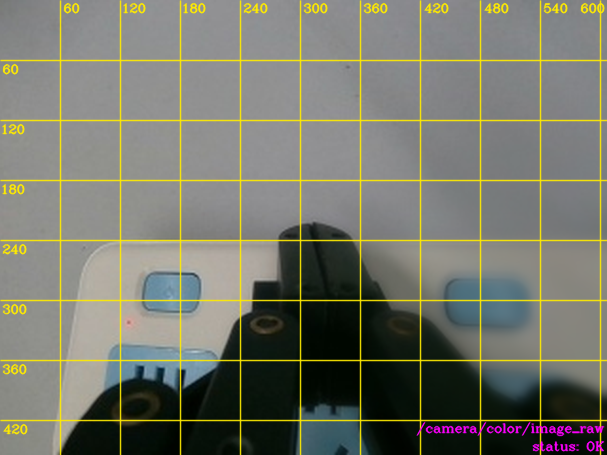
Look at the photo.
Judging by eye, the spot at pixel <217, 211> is 15 cm from the camera.
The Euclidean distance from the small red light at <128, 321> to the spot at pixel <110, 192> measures 7 cm.
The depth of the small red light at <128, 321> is 12 cm.
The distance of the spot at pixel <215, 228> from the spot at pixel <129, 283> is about 4 cm.
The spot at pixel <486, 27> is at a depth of 15 cm.
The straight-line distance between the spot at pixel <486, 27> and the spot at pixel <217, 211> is 12 cm.
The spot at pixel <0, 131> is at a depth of 18 cm.
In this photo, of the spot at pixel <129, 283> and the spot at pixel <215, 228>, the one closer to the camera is the spot at pixel <129, 283>.
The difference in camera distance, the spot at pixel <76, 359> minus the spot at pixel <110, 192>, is -5 cm.
